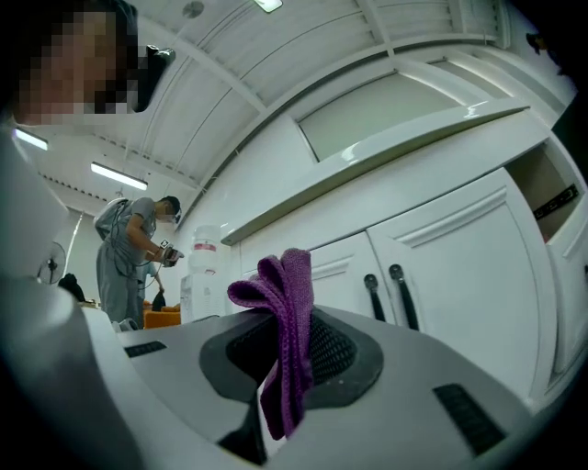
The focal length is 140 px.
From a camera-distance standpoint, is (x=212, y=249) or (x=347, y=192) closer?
(x=347, y=192)

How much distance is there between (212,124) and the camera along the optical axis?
1.491m

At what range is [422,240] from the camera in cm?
14.9

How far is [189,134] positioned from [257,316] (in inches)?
103.33

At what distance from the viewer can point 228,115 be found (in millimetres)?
1447

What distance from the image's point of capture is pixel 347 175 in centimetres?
22.0

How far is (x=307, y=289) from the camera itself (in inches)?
3.72

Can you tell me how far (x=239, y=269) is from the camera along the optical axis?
33.0cm

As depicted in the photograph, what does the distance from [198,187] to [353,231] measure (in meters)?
2.903

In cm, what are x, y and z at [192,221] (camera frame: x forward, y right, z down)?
(241.9, -209.4, -28.0)

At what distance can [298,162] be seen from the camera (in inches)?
41.67

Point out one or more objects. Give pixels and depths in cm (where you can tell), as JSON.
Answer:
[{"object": "cloth", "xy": [287, 312], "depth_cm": 8.4}, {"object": "person", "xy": [136, 251]}, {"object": "handles", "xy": [374, 292], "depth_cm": 15.6}]

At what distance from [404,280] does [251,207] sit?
129.9 cm

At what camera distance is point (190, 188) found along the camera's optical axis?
215.8 cm

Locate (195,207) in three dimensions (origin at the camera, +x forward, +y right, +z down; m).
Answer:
(2.546, -2.147, -0.588)

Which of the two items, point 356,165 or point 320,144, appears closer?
point 356,165

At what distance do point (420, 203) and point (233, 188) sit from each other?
182.5 cm

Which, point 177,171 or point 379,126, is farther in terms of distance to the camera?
point 177,171
